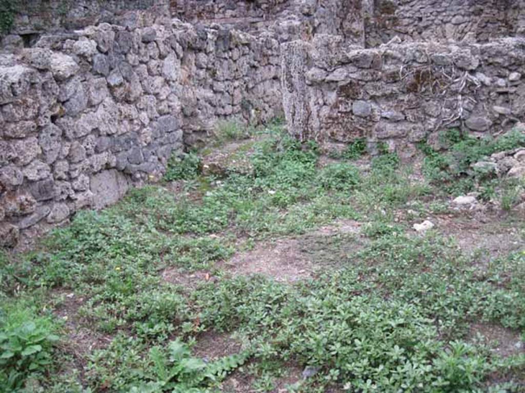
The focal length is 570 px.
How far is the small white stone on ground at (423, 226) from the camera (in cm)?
473.0
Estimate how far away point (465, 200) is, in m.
5.203
